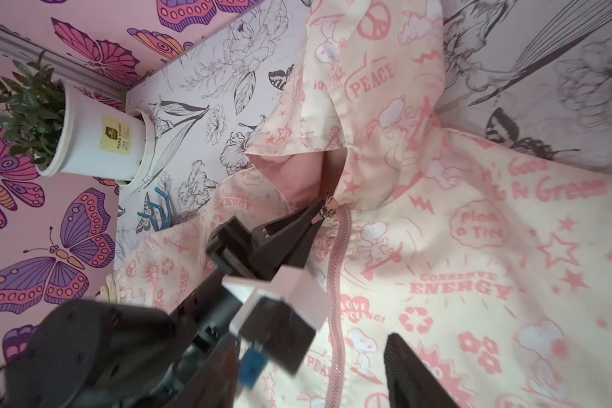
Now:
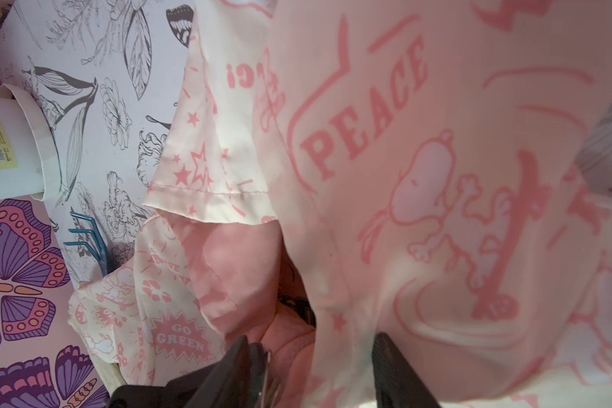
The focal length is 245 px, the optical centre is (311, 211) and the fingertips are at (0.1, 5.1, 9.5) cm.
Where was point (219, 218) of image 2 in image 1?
[292, 151]
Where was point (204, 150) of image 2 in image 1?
[287, 125]
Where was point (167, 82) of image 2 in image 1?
[259, 105]
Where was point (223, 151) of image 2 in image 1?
[302, 118]
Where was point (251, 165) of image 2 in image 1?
[314, 123]
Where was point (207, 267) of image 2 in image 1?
[284, 177]
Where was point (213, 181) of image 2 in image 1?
[293, 133]
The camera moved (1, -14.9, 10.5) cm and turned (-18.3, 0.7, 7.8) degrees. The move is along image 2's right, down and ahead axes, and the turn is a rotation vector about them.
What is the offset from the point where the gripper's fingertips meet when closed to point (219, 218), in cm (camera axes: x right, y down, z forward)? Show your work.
Match in image 1: (292, 151)
Lens distortion: small
With the camera's turn undone = (292, 151) rotated by (18.3, -0.7, -7.8) degrees = (271, 62)
Shift in y = 62 − 218 = -156 px
Pixels from centre = 62 − 211 = -149 px
Depth = (focal length × move down − pixels from centre × move ahead) / shift = (245 × (-14.9) − (-149) × 10.5) / (-156) = (-3650.5 − (-1564.5)) / (-156) = -2086 / (-156) = 13.4 cm
Right of the camera = (x − centre x) × depth / focal length = (219 − 311) × 13.4 / 245 = -5.0 cm
Down from the camera = (y − centre y) × depth / focal length = (218 − 211) × 13.4 / 245 = 0.4 cm
Offset = (right, down, depth) − fingertips = (-5.0, 0.4, 13.4) − (0.1, 5.1, 9.5) = (-5.1, -4.7, 3.9) cm
Would the fingertips close on that exact spot? no
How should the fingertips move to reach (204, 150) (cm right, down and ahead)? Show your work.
Match in image 1: (287, 125)
Lens distortion: small, but non-square pixels can throw off triangulation
Depth ≈ 13.8 cm
Right of the camera ≈ -6.0 cm
Down from the camera ≈ -3.2 cm
Offset = (right, down, depth) − fingertips = (-6.0, -3.2, 13.8) − (0.1, 5.1, 9.5) = (-6.1, -8.3, 4.3) cm
Would the fingertips close on that exact spot? no
